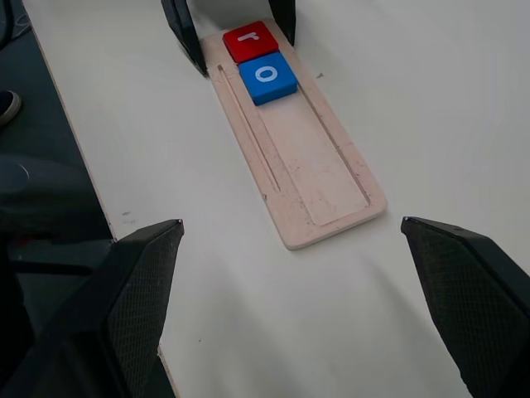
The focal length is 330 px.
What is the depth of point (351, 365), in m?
0.16
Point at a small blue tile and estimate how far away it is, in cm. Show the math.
Location: (269, 79)
Opposite edges: (246, 86), (291, 69)
Span in pixels = √((291 − 246)² + (86 − 69)²) = 48 px
Physical span ≈ 3.4 cm
Distance from the camera = focal length × physical span ÷ span in pixels = 330 × 3.4 ÷ 48 = 23.4 cm
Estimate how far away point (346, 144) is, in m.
0.21
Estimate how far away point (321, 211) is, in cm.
19.5
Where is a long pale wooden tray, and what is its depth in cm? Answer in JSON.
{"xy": [319, 188], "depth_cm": 20.0}
